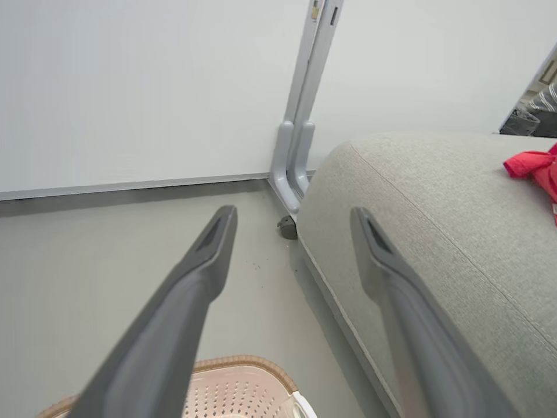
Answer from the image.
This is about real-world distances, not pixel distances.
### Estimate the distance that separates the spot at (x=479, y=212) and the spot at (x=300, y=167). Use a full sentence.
A string stretched from the spot at (x=479, y=212) to the spot at (x=300, y=167) would measure 51 centimeters.

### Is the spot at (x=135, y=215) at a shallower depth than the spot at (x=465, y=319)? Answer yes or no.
No.

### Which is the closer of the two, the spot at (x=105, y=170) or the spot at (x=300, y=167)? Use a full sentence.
Checking the spot at (x=105, y=170) against the spot at (x=300, y=167), the one with less depth is the spot at (x=105, y=170).

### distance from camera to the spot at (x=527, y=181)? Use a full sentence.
The estimated depth of the spot at (x=527, y=181) from the camera is 41 centimeters.

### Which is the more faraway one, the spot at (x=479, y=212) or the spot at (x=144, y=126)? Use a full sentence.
From the camera's viewpoint, the farther of the spot at (x=479, y=212) and the spot at (x=144, y=126) is the spot at (x=144, y=126).

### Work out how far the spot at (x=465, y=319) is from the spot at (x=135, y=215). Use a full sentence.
A string stretched from the spot at (x=465, y=319) to the spot at (x=135, y=215) would measure 67 centimeters.

